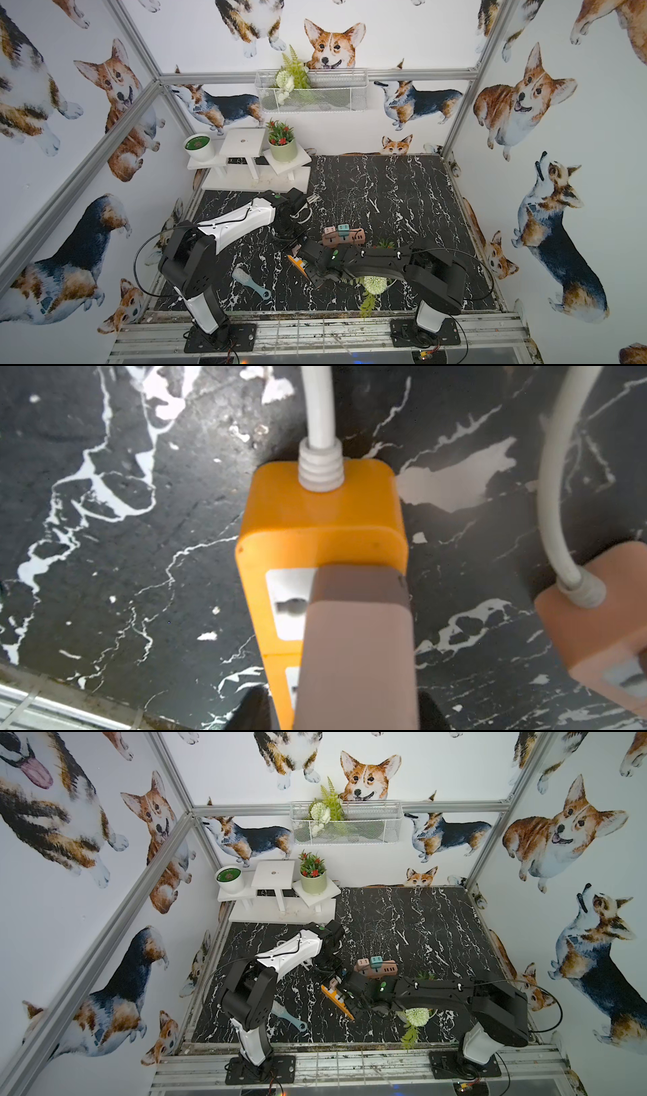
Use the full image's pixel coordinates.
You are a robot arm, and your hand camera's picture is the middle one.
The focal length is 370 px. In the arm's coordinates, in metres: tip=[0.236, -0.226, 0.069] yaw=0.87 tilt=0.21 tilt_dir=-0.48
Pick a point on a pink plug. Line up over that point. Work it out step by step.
Pink plug: pixel (357, 694)
Spot straight below the gripper: (342, 713)
Gap right in the picture ≈ 0.003 m
Gap up in the picture ≈ 0.021 m
Picture right, in the arm's axes = (cos(yaw), sin(yaw)) = (cos(0.87), sin(0.87)) = (0.645, 0.764)
Picture up, in the arm's axes = (-sin(yaw), cos(yaw)) = (-0.764, 0.645)
Move = gap right * picture right + gap up * picture up = 0.003 * (0.645, 0.764) + 0.021 * (-0.764, 0.645) = (-0.014, 0.016) m
Target = tip + move = (0.236, -0.226) + (-0.014, 0.016) = (0.222, -0.210) m
Distance to move = sqrt((-0.014)^2 + 0.016^2) = 0.021 m
Lined up before moving (within 0.02 m)? 0.021 >= 0.02, so no
